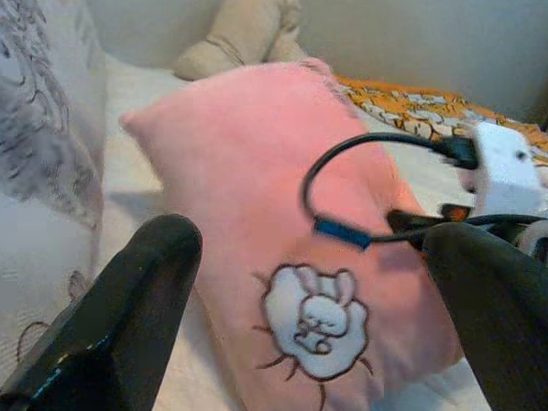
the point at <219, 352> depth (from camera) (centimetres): 30.7
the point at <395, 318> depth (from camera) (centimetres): 25.1
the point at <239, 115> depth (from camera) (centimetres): 32.8
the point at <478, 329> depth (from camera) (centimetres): 8.0
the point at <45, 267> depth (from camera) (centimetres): 21.1
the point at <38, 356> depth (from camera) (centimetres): 5.7
